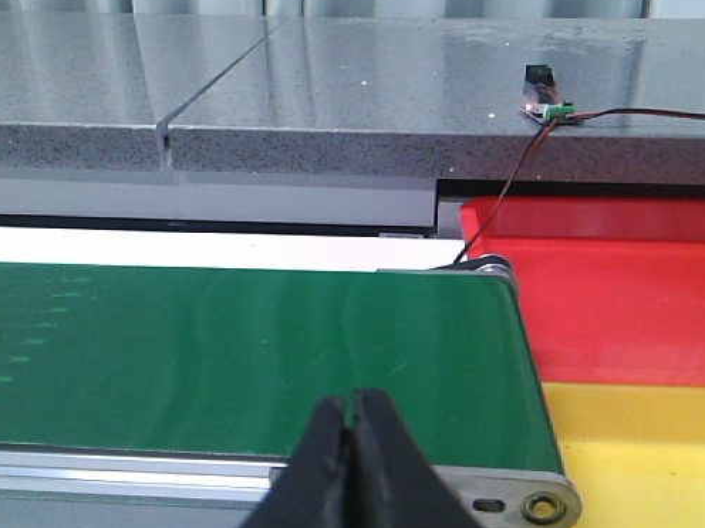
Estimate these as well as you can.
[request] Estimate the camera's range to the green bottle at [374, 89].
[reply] Green bottle not found
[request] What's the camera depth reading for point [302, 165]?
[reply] 565 mm
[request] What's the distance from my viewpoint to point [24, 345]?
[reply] 333 mm
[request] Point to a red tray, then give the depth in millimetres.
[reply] [663, 310], 492 mm
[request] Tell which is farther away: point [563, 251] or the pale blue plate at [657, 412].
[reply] Not visible
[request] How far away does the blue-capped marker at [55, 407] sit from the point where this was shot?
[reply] Not in frame
